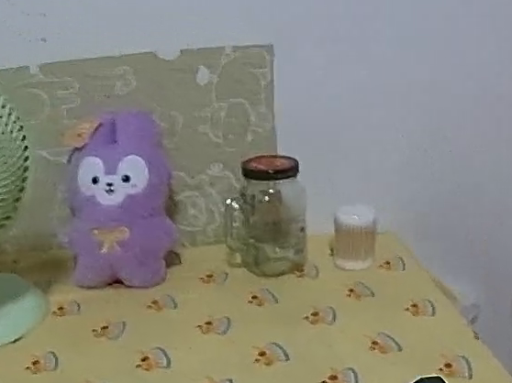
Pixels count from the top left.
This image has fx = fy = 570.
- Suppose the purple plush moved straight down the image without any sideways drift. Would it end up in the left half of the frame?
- yes
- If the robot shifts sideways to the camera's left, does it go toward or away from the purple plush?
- toward
